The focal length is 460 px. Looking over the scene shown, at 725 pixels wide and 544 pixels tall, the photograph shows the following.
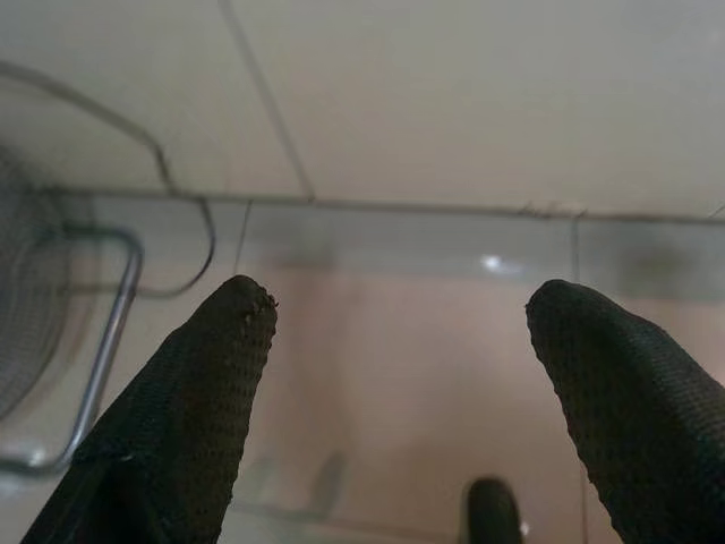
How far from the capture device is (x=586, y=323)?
79mm

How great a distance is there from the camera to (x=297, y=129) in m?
0.570

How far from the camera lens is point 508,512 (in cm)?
61.7

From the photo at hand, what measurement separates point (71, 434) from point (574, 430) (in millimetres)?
857

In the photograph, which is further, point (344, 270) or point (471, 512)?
point (344, 270)

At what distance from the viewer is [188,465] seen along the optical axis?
6.4 centimetres

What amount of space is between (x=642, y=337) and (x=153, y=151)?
704mm

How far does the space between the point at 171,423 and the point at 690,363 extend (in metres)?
0.075

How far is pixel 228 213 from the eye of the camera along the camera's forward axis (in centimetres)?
82.4

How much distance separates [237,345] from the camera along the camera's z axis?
0.082 m

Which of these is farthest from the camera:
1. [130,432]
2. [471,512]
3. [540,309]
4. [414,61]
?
[471,512]

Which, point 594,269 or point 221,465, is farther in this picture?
point 594,269

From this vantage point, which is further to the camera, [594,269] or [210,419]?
[594,269]

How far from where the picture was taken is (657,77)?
1.359ft

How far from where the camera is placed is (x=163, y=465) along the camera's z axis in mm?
59

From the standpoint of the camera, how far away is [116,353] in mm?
773

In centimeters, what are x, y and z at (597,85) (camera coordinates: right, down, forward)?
(22.2, -18.0, 43.2)

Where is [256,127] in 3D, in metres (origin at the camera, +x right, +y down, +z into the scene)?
(-0.136, -0.185, 0.575)

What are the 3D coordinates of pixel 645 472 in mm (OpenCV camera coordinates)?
(39, 28, 64)

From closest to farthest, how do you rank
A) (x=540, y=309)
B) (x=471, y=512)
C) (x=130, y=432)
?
(x=130, y=432) → (x=540, y=309) → (x=471, y=512)

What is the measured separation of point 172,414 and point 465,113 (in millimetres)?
496

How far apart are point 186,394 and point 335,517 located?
66.8 centimetres

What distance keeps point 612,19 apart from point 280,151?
1.340 ft
